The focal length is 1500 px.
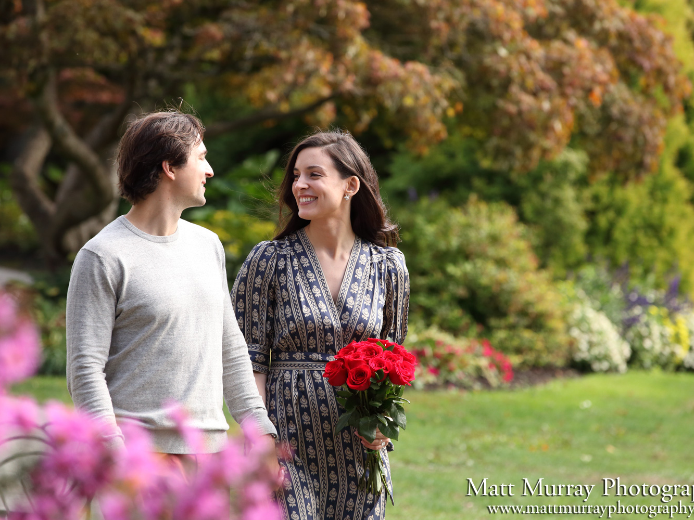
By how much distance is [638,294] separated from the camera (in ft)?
70.8

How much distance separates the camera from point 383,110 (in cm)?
1919

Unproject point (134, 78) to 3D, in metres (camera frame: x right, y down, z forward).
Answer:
(-2.45, -2.09, 17.29)

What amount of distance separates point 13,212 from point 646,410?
61.1ft

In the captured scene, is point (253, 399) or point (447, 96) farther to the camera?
point (447, 96)

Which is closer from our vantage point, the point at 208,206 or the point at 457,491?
the point at 457,491

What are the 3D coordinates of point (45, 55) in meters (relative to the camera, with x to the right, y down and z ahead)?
(-2.89, -1.96, 14.36)

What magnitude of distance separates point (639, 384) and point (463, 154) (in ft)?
20.7

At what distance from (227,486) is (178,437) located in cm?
223

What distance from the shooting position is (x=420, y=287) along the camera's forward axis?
18.9 m

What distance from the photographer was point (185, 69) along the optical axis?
58.0ft

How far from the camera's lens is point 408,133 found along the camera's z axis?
54.7 ft

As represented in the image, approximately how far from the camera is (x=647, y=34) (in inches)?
695

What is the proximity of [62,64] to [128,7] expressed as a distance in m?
0.97

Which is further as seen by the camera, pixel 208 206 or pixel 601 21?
pixel 208 206

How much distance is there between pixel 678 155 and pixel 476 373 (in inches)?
419

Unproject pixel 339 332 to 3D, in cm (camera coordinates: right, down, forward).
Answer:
(-3, 27, 555)

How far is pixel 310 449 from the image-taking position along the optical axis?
18.0 ft

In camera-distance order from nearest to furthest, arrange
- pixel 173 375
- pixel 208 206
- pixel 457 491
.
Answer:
pixel 173 375, pixel 457 491, pixel 208 206

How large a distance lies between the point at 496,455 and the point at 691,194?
49.2ft

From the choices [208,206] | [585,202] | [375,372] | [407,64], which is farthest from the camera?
[208,206]

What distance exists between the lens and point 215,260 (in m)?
4.74

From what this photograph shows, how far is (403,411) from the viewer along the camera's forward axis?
5.27 m
